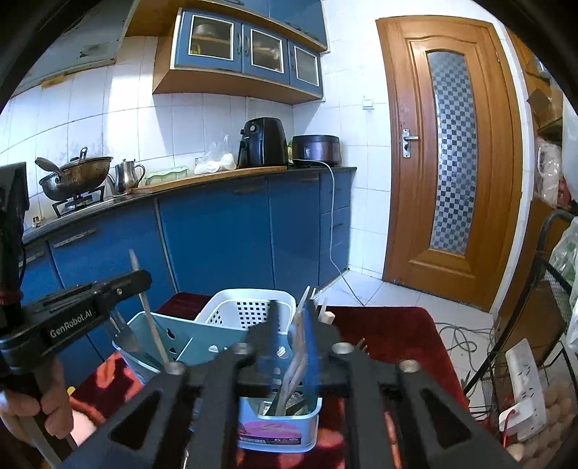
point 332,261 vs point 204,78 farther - point 332,261
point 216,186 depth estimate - 726mm
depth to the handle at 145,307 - 190mm
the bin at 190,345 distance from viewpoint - 191mm
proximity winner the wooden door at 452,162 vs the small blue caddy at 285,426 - the small blue caddy
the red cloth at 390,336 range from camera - 326mm
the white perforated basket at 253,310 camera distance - 338mm
